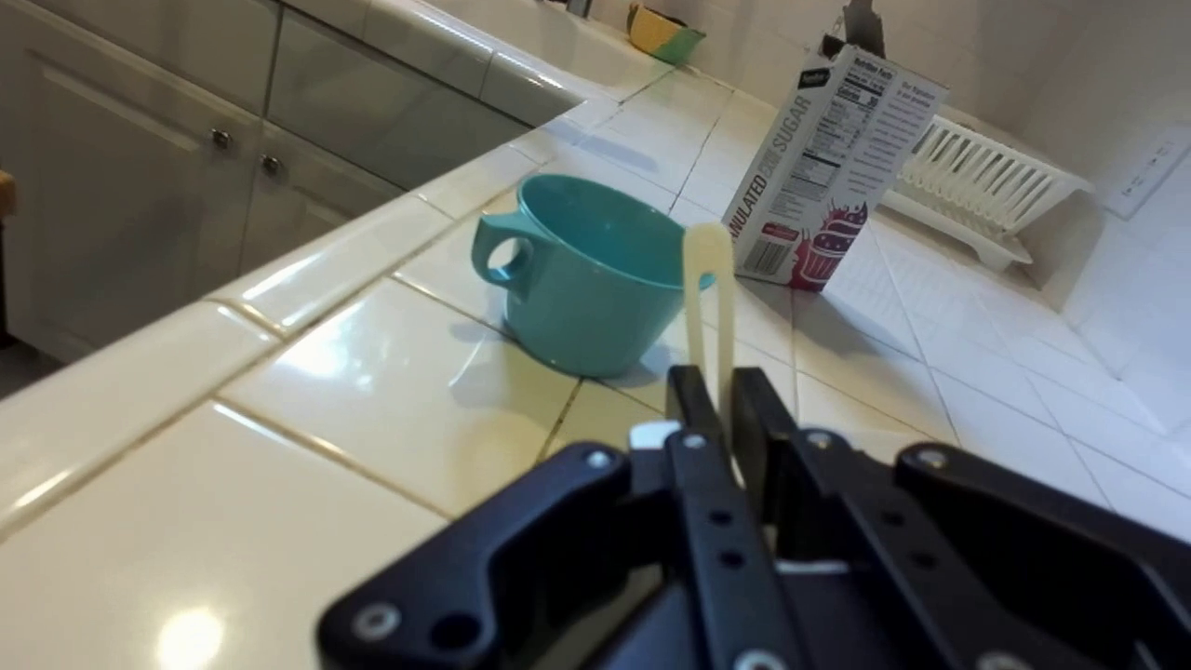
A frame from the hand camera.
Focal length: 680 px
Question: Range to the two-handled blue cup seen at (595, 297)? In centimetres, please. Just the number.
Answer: 27.3

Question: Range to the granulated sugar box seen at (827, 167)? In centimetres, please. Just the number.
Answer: 46.5

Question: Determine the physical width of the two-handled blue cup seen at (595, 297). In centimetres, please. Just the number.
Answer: 9.2

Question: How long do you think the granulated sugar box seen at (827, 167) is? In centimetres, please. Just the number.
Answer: 16.4

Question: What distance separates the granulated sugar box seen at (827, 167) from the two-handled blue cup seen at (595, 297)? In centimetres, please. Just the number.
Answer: 26.7

